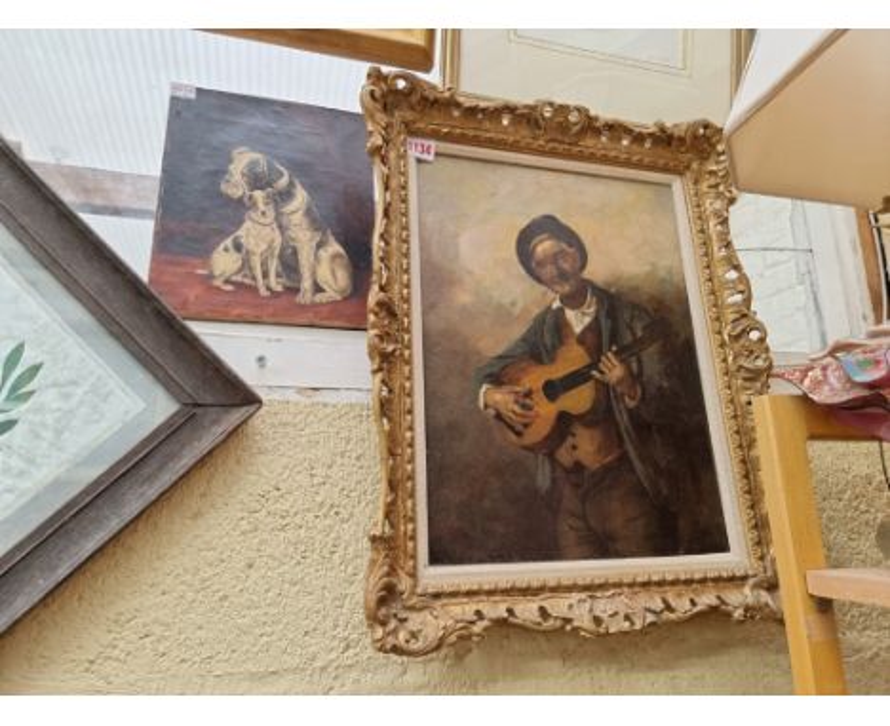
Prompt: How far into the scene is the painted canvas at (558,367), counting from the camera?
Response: Roughly 104.9 centimeters

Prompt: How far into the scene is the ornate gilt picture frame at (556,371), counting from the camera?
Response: Roughly 104.7 centimeters

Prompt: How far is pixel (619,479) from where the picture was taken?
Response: Roughly 102.8 centimeters

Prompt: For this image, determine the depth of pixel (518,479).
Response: Roughly 99.1 centimeters

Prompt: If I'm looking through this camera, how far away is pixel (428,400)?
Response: Roughly 98.6 centimeters

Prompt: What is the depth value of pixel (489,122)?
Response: Roughly 111.4 centimeters

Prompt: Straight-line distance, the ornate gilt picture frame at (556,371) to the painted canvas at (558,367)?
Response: Roughly 0.7 centimeters

